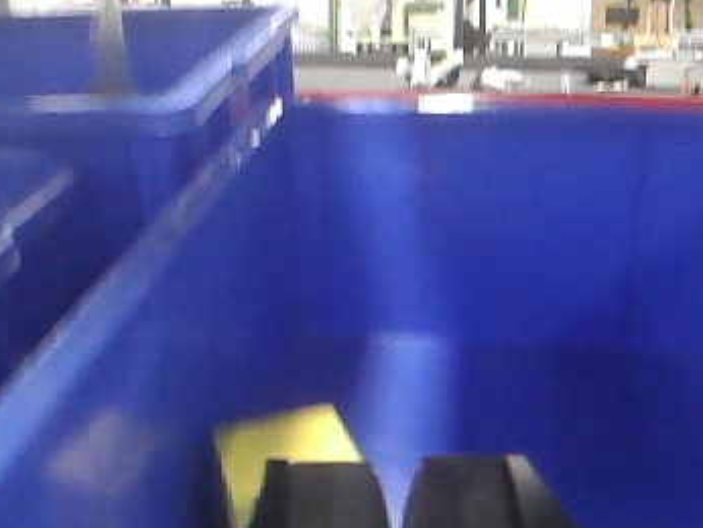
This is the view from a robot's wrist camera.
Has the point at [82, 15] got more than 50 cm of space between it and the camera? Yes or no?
Yes.
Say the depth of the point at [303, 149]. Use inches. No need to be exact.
Somewhere near 26 in.
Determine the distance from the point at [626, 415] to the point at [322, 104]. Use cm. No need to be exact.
Estimated: 27 cm.
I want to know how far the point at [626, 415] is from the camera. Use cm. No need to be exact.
60 cm or so.
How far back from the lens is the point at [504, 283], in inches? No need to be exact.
It's roughly 27 in from the lens.
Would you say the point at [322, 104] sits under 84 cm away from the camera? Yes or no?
Yes.
